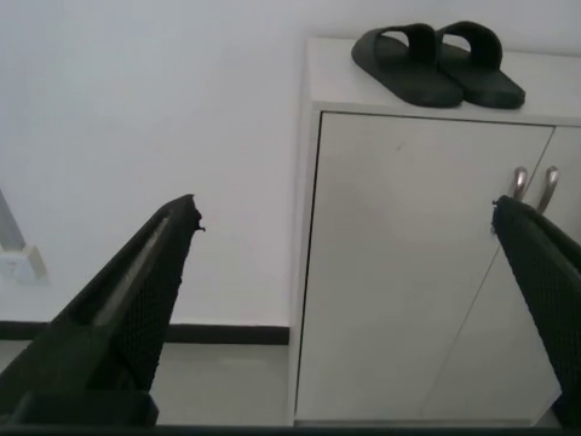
(1) More than 20 centimeters between the camera and the black slippers at <438, 63>? Return JSON.
Solution: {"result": true}
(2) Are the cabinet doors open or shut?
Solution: Shut
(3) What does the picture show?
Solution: A pair of black slide slippers sits on top of a white cabinet against a white wall, with dark gripper fingers at both sides of the view.
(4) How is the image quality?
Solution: Slightly soft and low-resolution
